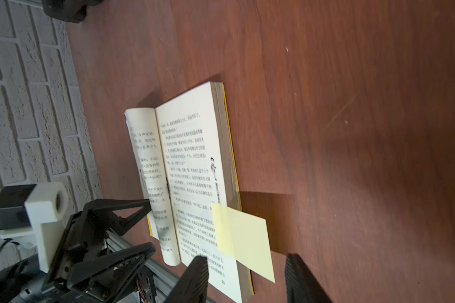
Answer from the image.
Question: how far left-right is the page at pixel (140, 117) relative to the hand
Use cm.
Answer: 14.3 cm to the left, approximately.

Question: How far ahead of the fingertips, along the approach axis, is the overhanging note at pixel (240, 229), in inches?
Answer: 3.0 in forward.

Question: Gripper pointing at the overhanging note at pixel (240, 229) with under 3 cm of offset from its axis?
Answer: no

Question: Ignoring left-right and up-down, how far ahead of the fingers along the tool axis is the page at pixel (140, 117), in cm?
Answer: Around 18.5 cm forward.

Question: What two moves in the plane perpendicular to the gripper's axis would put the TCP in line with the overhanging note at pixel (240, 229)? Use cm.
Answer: The gripper should go 0.8 cm to the left and 5.7 cm down.

